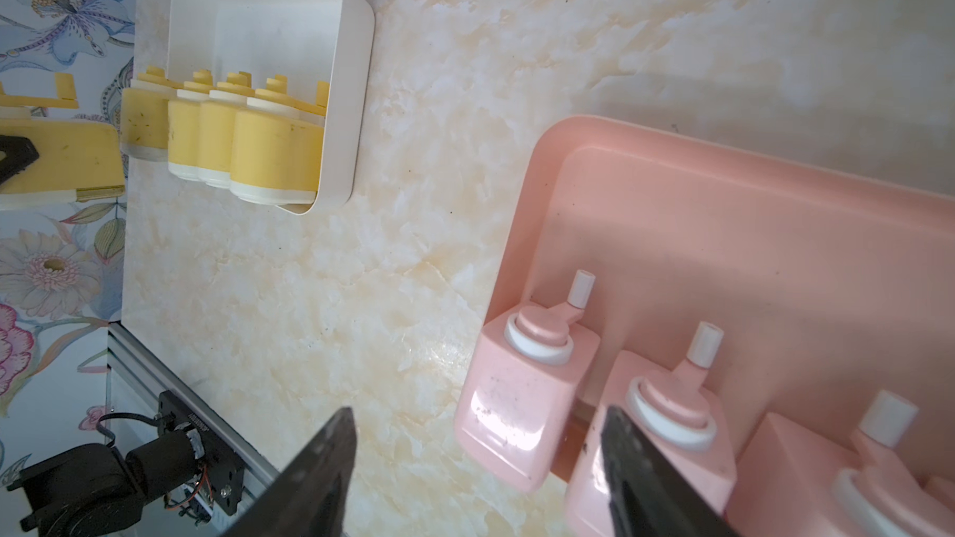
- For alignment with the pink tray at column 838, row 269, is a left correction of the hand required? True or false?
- False
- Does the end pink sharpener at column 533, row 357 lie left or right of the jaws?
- Right
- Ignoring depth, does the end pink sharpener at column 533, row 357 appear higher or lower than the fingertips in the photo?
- Higher
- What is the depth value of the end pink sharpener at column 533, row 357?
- Approximately 168 mm
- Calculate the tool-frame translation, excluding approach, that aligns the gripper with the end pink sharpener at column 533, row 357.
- 25 mm to the right / 37 mm down
